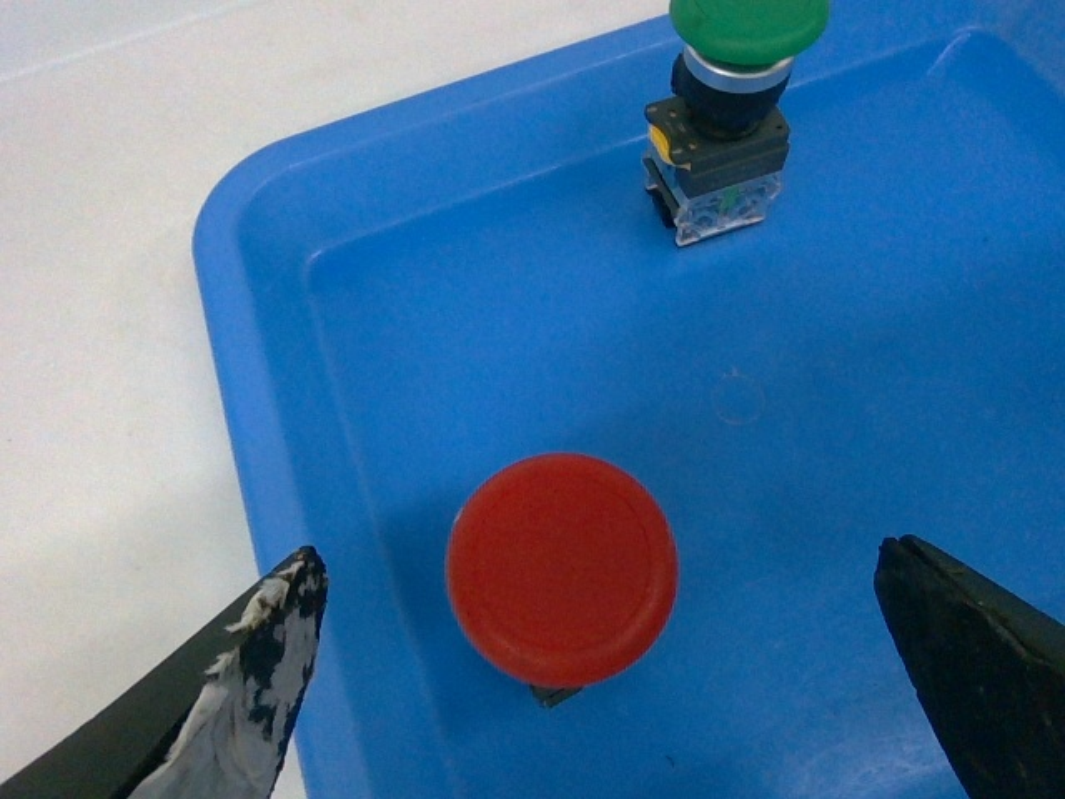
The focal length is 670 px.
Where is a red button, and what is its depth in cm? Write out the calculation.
Location: (563, 570)
Edges: (458, 622), (667, 518)
Size in the image = √((667 - 458)² + (622 - 518)²) = 233 px
Real size ≈ 3.9 cm
Distance = focal length · real size / size in the image = 670 · 3.9 / 233 = 11.2 cm
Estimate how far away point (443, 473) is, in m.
0.197
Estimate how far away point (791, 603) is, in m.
0.176
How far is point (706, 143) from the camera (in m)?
0.190
